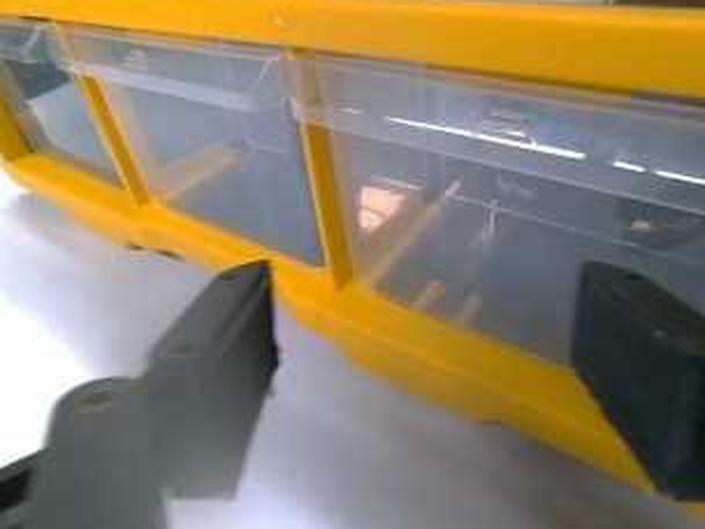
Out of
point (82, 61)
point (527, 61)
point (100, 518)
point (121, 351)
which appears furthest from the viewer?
point (121, 351)

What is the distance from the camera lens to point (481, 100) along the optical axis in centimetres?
9.8

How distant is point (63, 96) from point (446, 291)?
0.653 ft

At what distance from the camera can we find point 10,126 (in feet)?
0.98

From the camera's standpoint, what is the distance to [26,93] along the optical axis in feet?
0.86

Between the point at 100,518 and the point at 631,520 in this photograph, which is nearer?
the point at 100,518

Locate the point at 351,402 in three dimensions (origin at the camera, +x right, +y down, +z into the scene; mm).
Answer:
(0, 47, 172)

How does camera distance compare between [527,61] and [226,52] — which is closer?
[527,61]

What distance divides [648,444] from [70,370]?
0.652 ft

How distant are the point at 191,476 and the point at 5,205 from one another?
31.1cm

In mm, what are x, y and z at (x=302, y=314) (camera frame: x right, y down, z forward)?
(-18, 18, 185)

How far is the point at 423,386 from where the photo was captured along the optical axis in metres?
0.16

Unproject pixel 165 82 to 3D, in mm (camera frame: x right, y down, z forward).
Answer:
(-57, -56, 157)

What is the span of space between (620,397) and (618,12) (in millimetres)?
64

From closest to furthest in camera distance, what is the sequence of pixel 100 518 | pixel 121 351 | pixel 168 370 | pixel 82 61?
pixel 100 518 < pixel 168 370 < pixel 82 61 < pixel 121 351

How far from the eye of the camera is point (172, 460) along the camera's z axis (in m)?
0.07

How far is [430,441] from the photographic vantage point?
0.513ft

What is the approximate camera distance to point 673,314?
0.07 m

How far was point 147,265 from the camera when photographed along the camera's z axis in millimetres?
249

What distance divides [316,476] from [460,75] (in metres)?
0.12

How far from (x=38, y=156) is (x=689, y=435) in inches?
13.43

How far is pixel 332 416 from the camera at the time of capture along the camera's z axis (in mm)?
168

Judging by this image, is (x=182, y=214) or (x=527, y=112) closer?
(x=527, y=112)
